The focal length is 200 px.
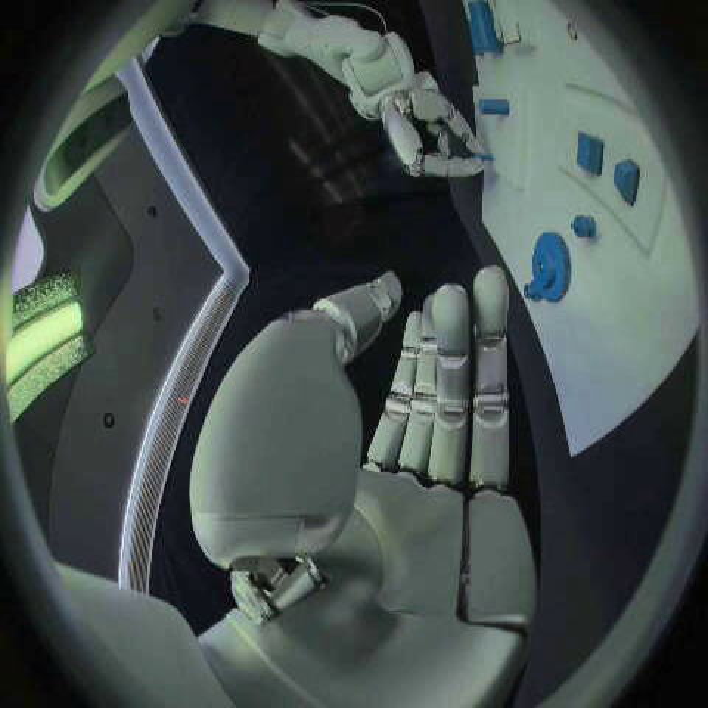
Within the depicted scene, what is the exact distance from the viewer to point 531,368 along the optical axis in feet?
0.785

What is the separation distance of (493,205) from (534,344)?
209 mm

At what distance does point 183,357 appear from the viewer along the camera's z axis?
1.362 meters

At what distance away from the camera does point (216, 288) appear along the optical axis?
5.230 feet

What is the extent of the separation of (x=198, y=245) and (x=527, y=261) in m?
2.174

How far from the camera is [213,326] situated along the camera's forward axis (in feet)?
5.152

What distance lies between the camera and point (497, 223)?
27.2 cm

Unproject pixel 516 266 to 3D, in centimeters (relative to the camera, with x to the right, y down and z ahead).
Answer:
(25.0, -11.1, 23.8)

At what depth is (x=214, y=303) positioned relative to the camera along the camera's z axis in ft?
5.159

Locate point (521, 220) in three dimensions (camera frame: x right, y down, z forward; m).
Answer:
(0.224, -0.146, 0.191)

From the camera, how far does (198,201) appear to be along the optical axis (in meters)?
1.282

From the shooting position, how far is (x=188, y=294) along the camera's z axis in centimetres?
138.8

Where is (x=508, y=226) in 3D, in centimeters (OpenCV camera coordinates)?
(23.9, -16.2, 23.5)

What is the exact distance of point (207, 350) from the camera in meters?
1.531
